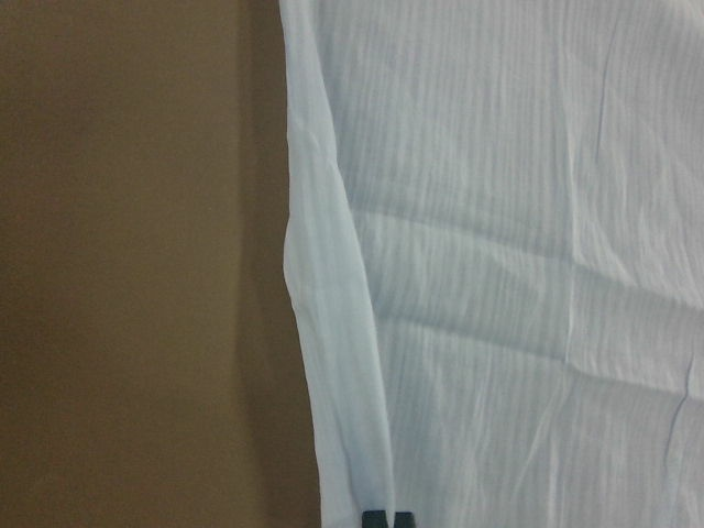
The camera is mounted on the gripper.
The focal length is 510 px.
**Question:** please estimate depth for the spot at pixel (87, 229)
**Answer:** 0.179 m

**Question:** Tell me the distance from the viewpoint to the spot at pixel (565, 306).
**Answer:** 0.217 m

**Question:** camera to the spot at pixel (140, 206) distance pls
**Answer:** 0.185 m

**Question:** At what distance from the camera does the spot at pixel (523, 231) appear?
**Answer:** 0.219 m

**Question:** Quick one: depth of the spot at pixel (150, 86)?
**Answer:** 0.195 m

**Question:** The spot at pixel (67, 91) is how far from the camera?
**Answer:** 0.187 m

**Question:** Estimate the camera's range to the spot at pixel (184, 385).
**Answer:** 0.177 m

